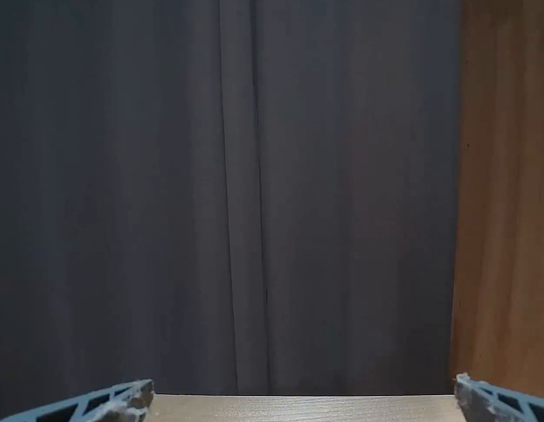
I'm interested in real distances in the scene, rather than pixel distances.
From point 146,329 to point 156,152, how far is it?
41.2 cm

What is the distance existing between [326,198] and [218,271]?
291 millimetres

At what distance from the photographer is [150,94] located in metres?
0.941

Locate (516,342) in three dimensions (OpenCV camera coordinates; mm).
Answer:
(163, 85, 254)

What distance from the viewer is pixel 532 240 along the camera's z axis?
0.786ft

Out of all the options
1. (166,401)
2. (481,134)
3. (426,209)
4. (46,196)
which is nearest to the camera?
(481,134)

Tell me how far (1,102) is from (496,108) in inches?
42.20

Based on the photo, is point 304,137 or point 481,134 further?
point 304,137

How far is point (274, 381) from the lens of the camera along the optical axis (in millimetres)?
967

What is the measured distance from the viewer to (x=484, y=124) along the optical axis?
32.4cm

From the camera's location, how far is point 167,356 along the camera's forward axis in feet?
3.255

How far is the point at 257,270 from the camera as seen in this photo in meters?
0.941

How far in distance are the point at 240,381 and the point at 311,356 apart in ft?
0.606

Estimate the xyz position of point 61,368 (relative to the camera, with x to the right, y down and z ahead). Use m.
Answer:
(-0.546, 0.392, 1.036)

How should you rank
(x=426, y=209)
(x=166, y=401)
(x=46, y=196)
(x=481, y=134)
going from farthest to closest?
1. (x=46, y=196)
2. (x=426, y=209)
3. (x=166, y=401)
4. (x=481, y=134)

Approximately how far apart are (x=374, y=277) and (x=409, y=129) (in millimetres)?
327

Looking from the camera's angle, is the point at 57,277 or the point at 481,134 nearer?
the point at 481,134

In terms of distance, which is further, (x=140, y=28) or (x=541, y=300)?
(x=140, y=28)

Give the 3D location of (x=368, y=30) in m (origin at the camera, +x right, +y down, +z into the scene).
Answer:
(0.197, -0.379, 0.887)

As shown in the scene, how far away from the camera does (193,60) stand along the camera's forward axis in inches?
36.36

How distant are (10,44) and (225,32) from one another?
51.6 centimetres

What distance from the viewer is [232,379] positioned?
3.209 feet

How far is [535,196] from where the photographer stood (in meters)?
0.238
